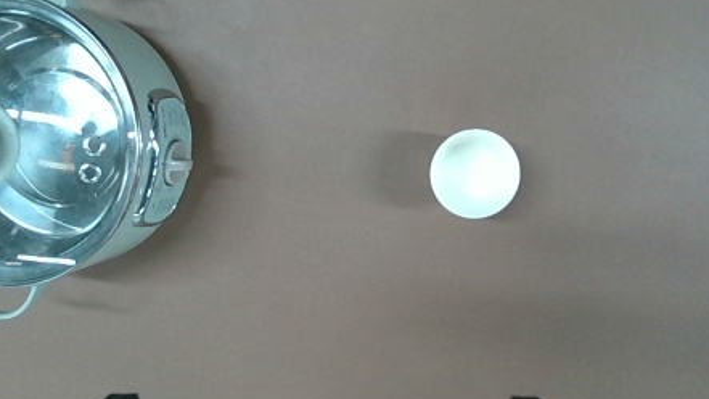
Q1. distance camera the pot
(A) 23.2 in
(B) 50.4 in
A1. A

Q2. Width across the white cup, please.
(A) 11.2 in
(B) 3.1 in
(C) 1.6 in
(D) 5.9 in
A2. B

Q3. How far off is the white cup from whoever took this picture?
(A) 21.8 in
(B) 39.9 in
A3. A

